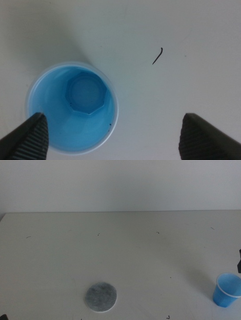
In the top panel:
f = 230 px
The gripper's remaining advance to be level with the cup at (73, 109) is 0.118 m.
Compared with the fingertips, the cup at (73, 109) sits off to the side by 0.036 m to the left.
